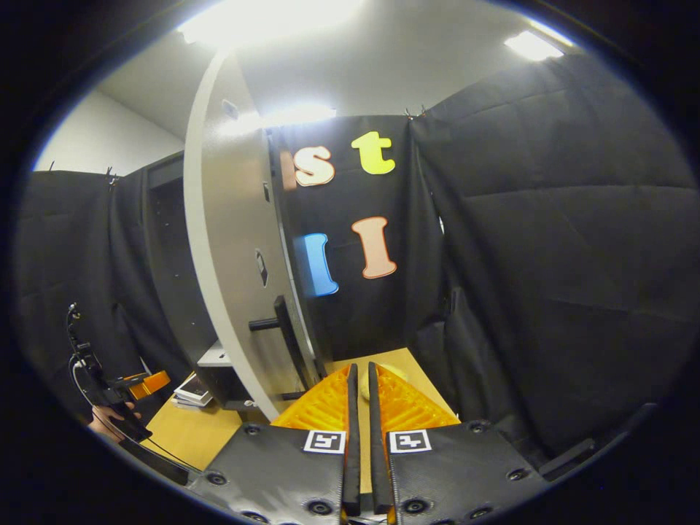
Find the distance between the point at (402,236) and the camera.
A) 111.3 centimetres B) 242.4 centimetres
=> A)
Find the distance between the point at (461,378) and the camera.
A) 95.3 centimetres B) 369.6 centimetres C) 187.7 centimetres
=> A)
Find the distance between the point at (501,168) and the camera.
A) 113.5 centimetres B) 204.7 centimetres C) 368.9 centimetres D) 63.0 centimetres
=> D)
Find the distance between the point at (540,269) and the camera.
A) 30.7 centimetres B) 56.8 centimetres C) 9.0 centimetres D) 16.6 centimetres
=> B)
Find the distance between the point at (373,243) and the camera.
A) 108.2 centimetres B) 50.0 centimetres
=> A)
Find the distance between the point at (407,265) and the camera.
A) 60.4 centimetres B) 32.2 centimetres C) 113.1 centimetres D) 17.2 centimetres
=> C)
